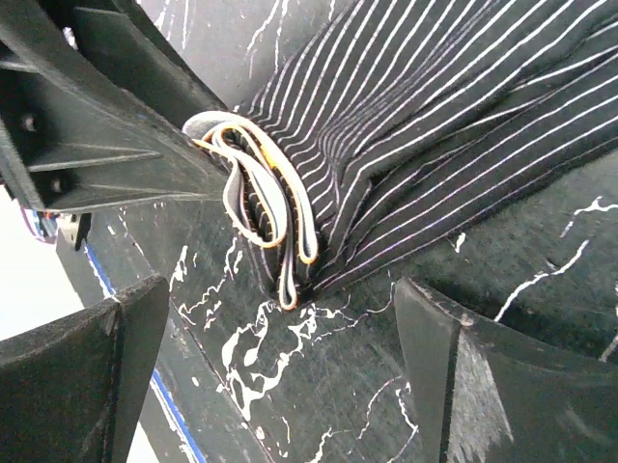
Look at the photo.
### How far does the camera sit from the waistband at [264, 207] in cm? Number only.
15.6

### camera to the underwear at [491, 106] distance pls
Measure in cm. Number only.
13.0

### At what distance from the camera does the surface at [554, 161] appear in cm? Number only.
12.1

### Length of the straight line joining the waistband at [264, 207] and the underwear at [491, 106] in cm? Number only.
8.3

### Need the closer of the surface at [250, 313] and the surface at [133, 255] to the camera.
surface at [250, 313]

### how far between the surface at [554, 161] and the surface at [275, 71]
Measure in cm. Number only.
12.5

